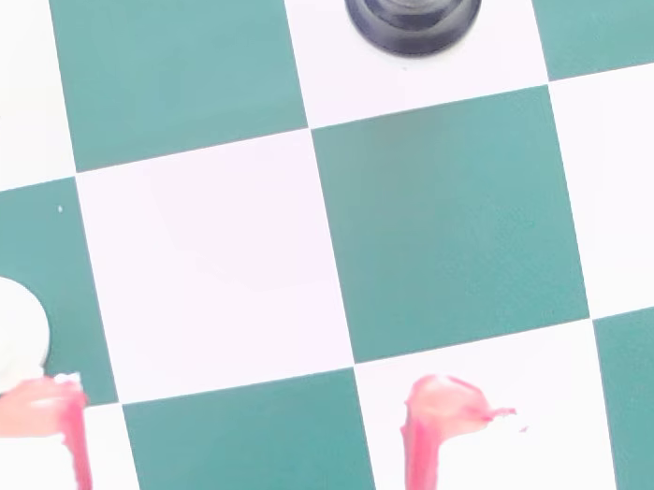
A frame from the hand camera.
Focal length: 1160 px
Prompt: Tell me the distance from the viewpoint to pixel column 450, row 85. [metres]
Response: 0.176

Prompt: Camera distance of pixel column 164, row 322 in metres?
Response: 0.180

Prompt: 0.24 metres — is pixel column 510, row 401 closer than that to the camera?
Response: yes

